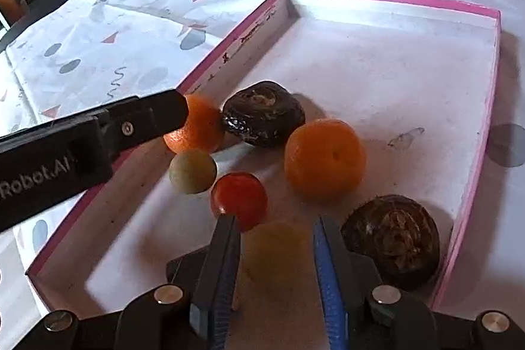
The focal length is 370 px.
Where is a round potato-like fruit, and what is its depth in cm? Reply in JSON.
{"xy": [192, 171], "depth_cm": 19.2}
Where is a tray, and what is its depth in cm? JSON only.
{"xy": [401, 66], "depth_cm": 24.0}
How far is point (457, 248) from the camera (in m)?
0.122
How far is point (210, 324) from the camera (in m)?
0.072
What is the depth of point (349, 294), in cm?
7.9
